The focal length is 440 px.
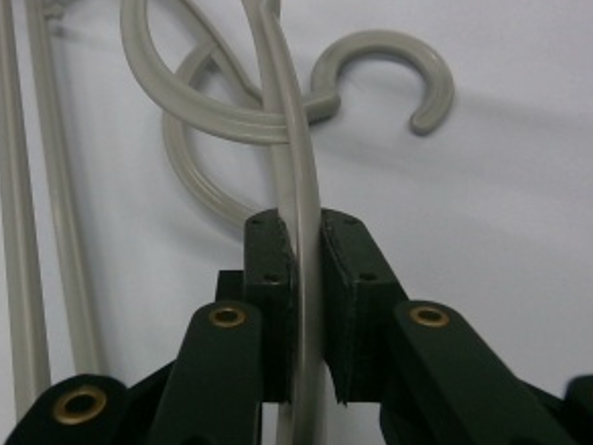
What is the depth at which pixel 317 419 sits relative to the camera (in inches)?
3.45

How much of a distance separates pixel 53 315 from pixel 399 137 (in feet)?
0.534

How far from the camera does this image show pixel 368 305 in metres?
0.077

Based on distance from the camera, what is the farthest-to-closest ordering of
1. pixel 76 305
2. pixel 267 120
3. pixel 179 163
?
1. pixel 179 163
2. pixel 76 305
3. pixel 267 120

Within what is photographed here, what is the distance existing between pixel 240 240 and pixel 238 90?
76 millimetres

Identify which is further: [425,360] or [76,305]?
[76,305]

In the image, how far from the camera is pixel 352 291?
0.253ft

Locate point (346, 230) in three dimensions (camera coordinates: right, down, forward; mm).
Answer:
(10, 2, 95)

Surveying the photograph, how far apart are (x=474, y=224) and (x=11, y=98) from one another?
225 mm

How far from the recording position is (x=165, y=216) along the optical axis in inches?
7.30

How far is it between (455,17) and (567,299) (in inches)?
5.84

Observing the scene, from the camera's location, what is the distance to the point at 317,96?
0.198m

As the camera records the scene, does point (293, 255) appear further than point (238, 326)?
Yes

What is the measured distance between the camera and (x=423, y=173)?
191 millimetres

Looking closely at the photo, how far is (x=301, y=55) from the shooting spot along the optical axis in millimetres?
223

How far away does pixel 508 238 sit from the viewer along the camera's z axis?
0.176m

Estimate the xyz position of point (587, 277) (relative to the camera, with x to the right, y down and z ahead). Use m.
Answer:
(0.105, 0.020, 0.168)

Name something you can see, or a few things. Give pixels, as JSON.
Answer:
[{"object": "grey hanger", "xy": [293, 167]}]
